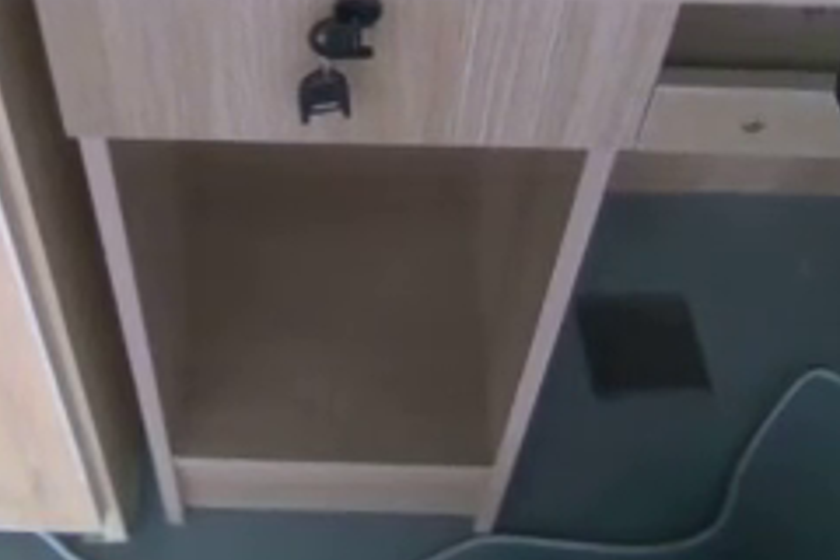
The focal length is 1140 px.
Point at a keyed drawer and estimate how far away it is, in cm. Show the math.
Location: (176, 64)
Opposite edges: (53, 64), (651, 74)
Size in the image = sqrt((651 - 53)**2 + (74 - 64)**2) = 598 px
True size ~ 29.0 cm
Depth = focal length * true size / size in the image = 1140 * 29.0 / 598 = 55.3 cm
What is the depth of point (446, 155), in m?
1.145
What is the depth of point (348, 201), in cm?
111.4
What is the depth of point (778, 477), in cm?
107.2
